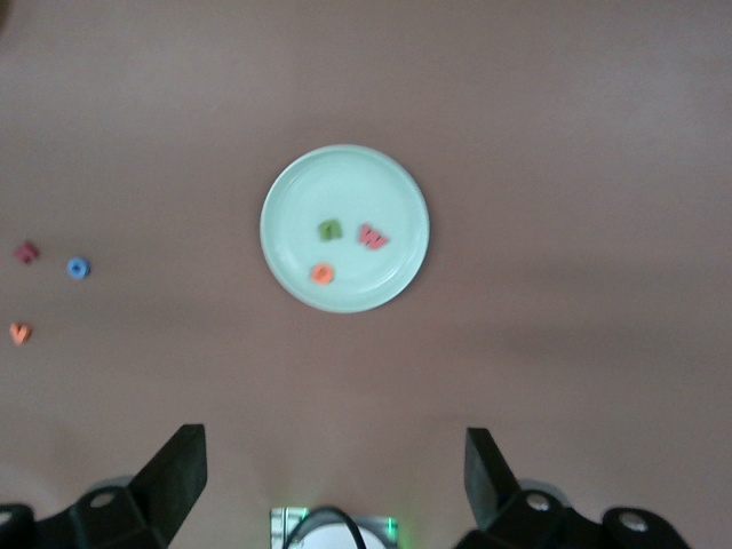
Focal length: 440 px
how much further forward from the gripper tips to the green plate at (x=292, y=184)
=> 15.0 inches
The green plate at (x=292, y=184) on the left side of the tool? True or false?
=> True
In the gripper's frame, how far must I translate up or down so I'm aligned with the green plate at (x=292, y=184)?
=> Up by 4.9 inches
